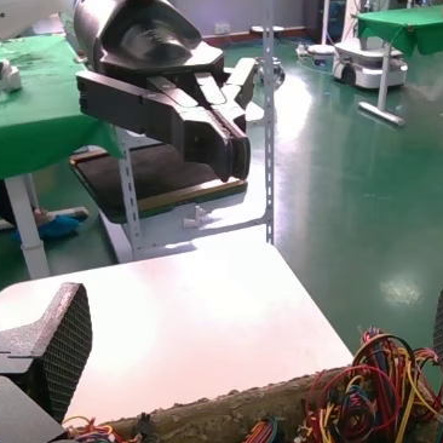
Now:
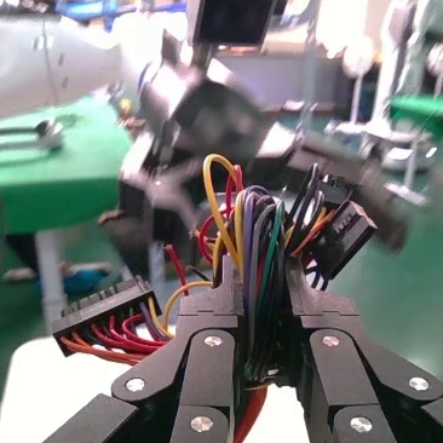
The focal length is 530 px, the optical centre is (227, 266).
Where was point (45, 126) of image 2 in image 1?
[0, 68]
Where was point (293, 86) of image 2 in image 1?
[257, 6]
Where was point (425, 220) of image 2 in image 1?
[400, 139]
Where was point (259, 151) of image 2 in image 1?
[187, 63]
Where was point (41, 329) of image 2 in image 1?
[24, 276]
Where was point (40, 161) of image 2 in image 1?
[0, 105]
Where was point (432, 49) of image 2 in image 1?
out of view
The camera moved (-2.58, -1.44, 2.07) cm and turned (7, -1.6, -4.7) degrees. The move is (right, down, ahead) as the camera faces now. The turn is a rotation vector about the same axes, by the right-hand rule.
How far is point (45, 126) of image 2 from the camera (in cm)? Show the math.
In image 1: (0, 68)
Lens distortion: small
Corrected for the turn = (0, 68) rotated by (-7, 1.6, 4.7) degrees = (39, 124)
Disparity in x = 39 - 45 = -6 px, too small to triangulate
Depth by eye ≈ 159.5 cm
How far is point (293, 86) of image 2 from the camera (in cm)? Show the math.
In image 1: (257, 6)
Lens distortion: small
Corrected for the turn = (257, 6) rotated by (-7, 1.6, 4.7) degrees = (288, 85)
Disparity in x = 288 - 293 = -5 px, too small to triangulate
Depth by eye ≈ 519.2 cm
